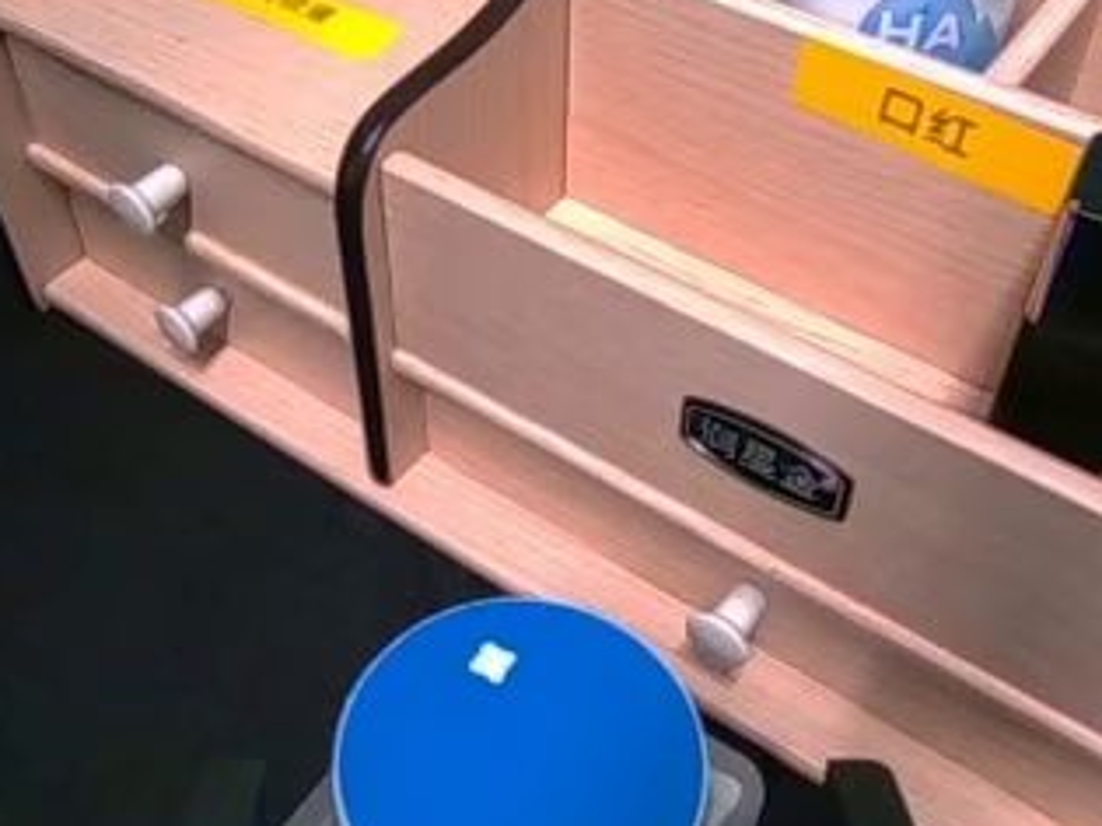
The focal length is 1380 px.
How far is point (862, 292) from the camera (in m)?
0.256
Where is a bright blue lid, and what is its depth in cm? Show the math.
Pixel: (516, 743)
Edge pixels: (334, 768), (708, 768)
Size in the image = 708 − 334 = 374 px
Physical size ≈ 5.3 cm
Distance from the camera = focal length × physical size ÷ size in the image = 1380 × 5.3 ÷ 374 = 19.6 cm
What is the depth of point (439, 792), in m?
0.192
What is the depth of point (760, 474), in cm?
21.8
